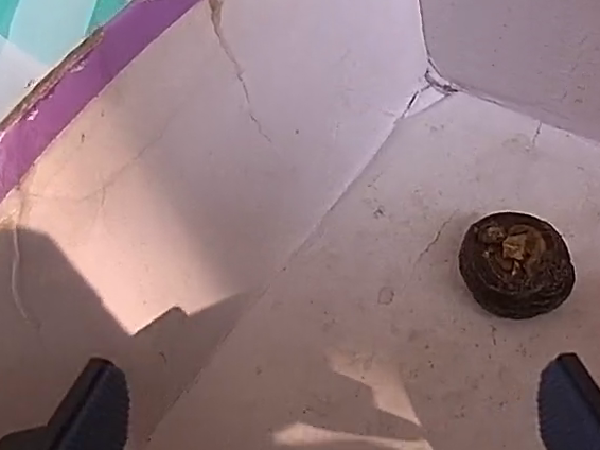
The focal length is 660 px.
Question: if the fingers only open to 2 cm, is the dark brown wrinkled fruit at (515, 264) too wide for them? True or false?
Answer: True.

Question: Which way does the dark brown wrinkled fruit at (515, 264) need to move, left or right, to be horizontally centred in the photo?
Answer: left

